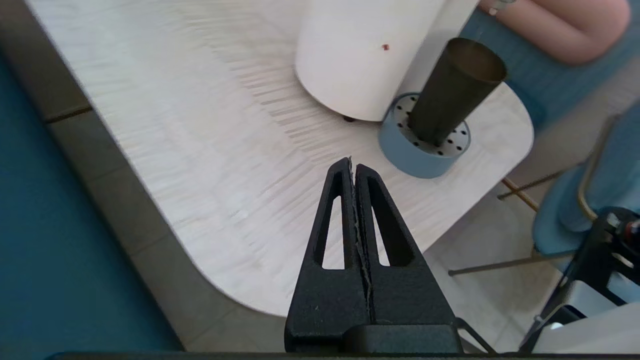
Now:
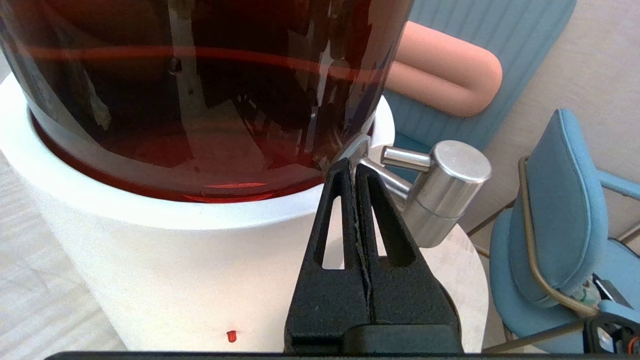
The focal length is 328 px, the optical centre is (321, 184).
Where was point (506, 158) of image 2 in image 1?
[595, 117]
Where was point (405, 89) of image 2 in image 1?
[517, 26]
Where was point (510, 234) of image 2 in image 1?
[571, 178]
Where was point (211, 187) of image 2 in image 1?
out of view
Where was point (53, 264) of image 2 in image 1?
[256, 41]
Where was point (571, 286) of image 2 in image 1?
[607, 208]
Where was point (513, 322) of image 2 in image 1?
[543, 245]
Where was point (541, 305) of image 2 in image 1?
[573, 228]
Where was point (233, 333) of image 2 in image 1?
[388, 45]
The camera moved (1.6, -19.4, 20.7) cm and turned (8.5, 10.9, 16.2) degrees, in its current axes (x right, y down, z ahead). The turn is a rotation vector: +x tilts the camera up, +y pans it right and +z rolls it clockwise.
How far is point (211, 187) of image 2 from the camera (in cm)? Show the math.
Match in image 1: out of view, so can't triangulate
Depth ≈ 12.7 cm
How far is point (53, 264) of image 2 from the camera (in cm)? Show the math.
Match in image 1: (256, 41)
Lens distortion: small
Without the rotation = (256, 41) rotated by (-8.5, -10.9, -16.2) degrees = (161, 120)
Shift in y = 120 − 264 = -144 px
Pixels from centre = 120 − 184 = -64 px
Depth = (focal length × move down − pixels from centre × move ahead) / shift = (328 × (-19.4) − (-64) × 20.7) / (-144) = (-6363.2 − (-1324.8)) / (-144) = -5038.4 / (-144) = 35.0 cm
